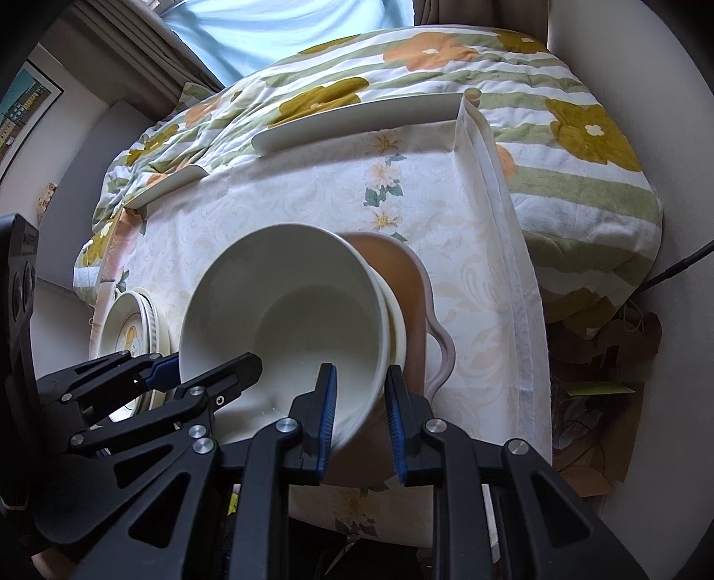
How far away from the viewer does the surface at (280,387) sit in centimeters? Answer in JSON.
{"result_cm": 15.4}
Work out how far the flowered quilt located at (557,156) is from the camera's viewpoint. In centimeters, please. Answer in JSON.
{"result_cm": 36.7}
How far apart are the flowered quilt located at (557,156) and the surface at (309,240) in real space, point to point in centimeters? Answer in JSON.
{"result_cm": 54.2}
Distance, the surface at (491,332) to the surface at (280,387) in centimeters? Answer in JSON.
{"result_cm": 14.5}
Let me know the depth of the surface at (301,101). In centimeters, please. Answer in JSON.
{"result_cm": 61.7}
Which is the far one, the surface at (491,332) or the surface at (163,195)? Answer in JSON.
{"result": "surface at (163,195)"}
How far away from the viewer does the surface at (317,234) sit in centimeters? Answer in JSON.
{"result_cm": 12.1}
The surface at (309,240) is how far from the camera in centimeters? Answer in JSON.
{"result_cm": 12.6}
